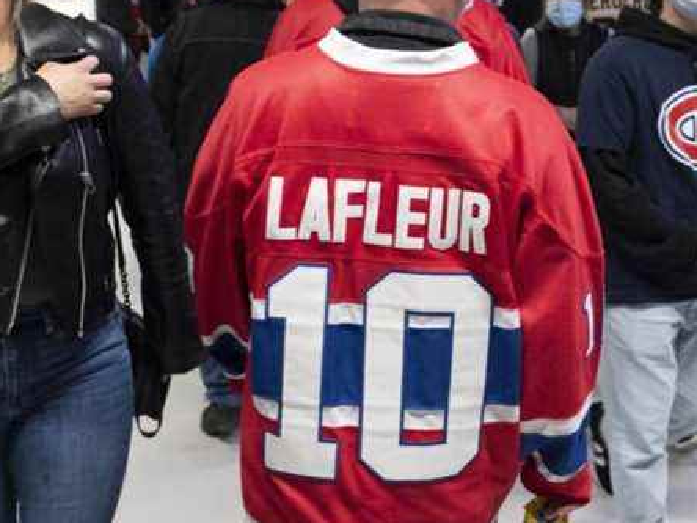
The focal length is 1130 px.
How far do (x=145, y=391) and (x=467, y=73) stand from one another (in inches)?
39.1

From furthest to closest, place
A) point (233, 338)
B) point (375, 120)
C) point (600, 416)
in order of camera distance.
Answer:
point (600, 416) > point (233, 338) > point (375, 120)

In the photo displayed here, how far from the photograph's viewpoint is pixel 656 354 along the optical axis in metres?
2.85

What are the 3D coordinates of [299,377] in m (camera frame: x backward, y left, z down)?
(-1.46, 0.06, 0.15)

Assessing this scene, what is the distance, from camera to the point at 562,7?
172 inches

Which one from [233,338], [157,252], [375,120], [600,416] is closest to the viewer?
[375,120]

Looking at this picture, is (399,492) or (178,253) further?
(178,253)

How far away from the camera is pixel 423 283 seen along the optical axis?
1.41m

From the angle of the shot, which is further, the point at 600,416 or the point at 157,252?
the point at 600,416

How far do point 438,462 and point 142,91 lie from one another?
0.88 m

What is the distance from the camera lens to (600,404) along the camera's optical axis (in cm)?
358

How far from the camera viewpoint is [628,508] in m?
2.87

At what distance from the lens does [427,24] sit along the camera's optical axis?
4.58 feet

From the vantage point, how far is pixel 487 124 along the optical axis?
4.52ft

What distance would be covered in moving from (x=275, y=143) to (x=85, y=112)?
1.44 feet

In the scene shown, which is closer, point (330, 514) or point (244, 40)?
point (330, 514)

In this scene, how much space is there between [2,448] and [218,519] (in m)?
1.41

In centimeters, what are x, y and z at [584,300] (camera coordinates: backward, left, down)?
(-143, -30, 5)

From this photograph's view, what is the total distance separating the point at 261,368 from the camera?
149 centimetres

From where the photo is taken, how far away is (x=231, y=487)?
11.2ft

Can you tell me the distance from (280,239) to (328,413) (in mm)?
232

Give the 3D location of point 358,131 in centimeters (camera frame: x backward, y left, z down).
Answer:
(-140, -1, -16)

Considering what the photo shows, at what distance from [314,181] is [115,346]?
685mm
